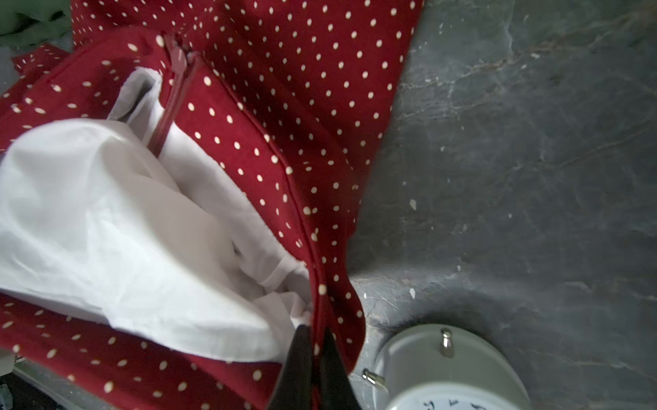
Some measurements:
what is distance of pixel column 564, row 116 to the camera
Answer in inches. Estimated at 5.2 inches.
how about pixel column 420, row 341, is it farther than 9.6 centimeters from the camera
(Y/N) Y
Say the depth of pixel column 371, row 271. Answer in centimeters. Roughly 16.7 centimeters from the viewpoint.
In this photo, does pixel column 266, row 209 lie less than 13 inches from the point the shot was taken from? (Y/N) Y
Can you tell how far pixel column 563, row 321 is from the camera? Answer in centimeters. It's 13.3 centimeters away.
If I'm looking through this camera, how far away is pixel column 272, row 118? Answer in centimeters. Roughly 15.7 centimeters.
